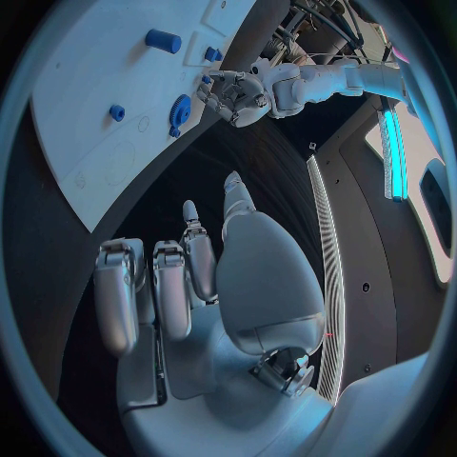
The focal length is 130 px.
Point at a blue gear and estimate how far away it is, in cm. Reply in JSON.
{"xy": [179, 109], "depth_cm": 20.5}
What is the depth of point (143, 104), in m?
0.129
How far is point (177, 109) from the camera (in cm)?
20.0
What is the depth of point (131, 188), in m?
0.245
